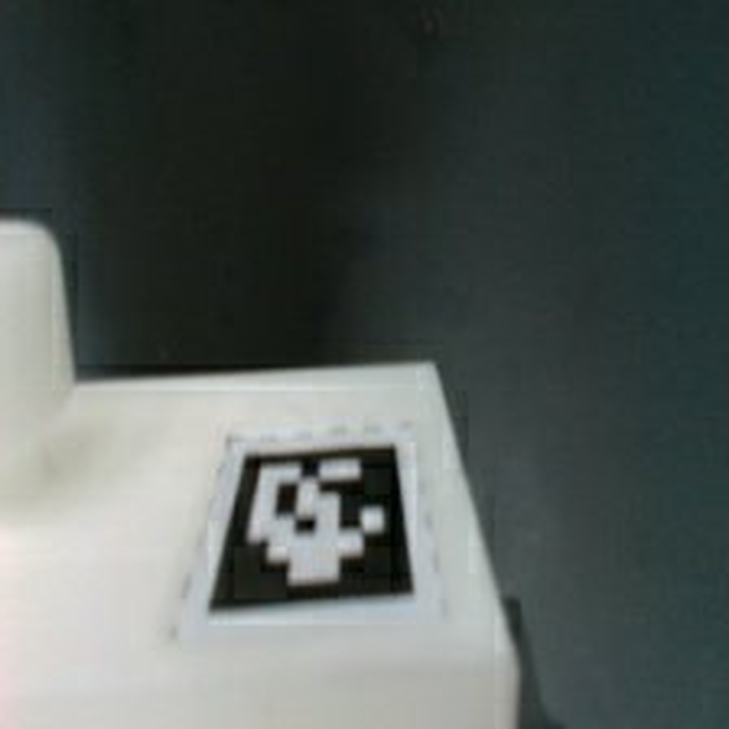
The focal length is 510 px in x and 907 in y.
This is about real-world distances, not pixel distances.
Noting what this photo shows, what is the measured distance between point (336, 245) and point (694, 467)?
107 millimetres

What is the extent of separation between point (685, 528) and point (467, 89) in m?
0.098

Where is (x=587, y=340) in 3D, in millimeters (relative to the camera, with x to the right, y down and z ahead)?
(58, -3, 137)

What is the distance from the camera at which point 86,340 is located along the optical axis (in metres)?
0.129

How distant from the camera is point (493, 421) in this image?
5.53 inches

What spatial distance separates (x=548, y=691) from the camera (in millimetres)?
160

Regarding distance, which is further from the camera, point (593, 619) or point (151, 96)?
point (593, 619)

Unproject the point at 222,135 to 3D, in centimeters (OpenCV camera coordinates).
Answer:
(-3.4, -3.0, 12.1)

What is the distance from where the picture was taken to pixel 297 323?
0.131 metres

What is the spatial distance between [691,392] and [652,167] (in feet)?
0.128

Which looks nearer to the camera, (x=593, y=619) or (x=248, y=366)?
(x=248, y=366)

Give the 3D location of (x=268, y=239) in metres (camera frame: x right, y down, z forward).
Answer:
(-0.025, -0.017, 0.127)

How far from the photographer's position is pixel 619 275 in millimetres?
134

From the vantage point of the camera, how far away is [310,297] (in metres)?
0.130

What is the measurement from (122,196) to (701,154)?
0.463 feet

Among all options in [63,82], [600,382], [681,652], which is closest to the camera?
[63,82]

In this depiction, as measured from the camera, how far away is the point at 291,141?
12.2cm

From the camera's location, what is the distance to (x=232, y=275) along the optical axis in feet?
0.419

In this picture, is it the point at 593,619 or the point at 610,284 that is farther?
the point at 593,619

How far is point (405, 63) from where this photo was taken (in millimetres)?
120

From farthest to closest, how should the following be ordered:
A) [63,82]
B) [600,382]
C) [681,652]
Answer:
[681,652] > [600,382] > [63,82]

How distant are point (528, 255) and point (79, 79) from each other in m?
0.109

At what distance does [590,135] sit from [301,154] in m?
0.070
